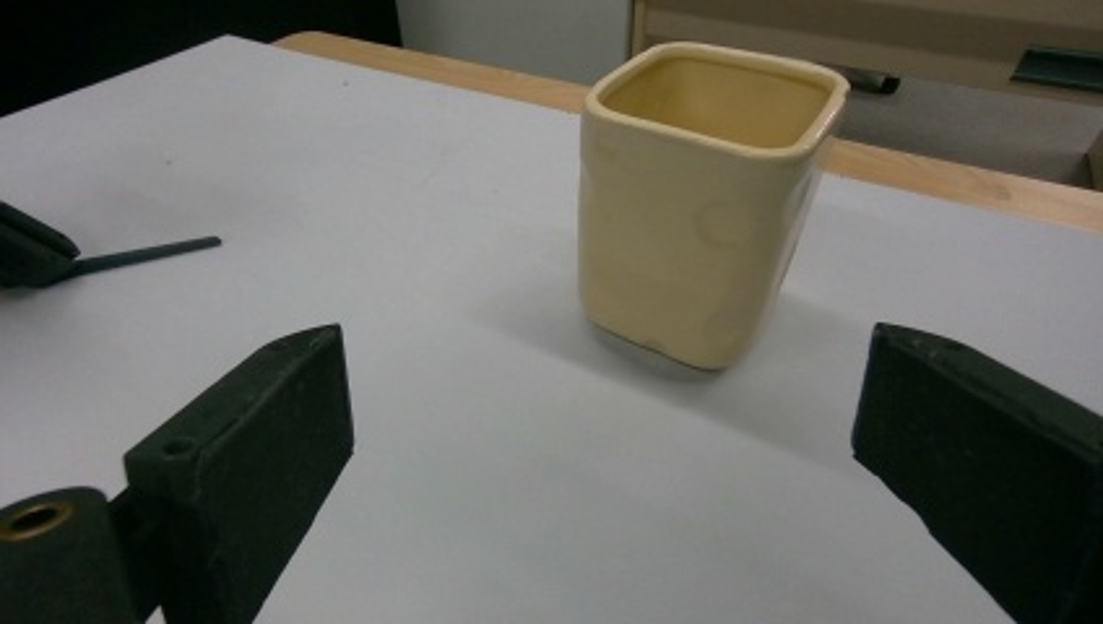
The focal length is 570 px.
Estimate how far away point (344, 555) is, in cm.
19.4
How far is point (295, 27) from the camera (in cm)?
133.9
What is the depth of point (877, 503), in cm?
20.3
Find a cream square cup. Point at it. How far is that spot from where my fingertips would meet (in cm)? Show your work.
Where the fingertips would meet: pixel (595, 344), depth ≈ 11.2 cm
Cream square cup: pixel (703, 206), depth ≈ 19.0 cm
Ahead = object depth - fingertip depth = 19.0 - 11.2 = 7.8 cm
Right of the fingertips ≈ 4.3 cm
Down from the fingertips ≈ -4.2 cm
Straight-line distance = sqrt(ahead^2 + right^2 + down^2) = sqrt(7.8^2 + 4.3^2 + (-4.2)^2) = 9.8 cm
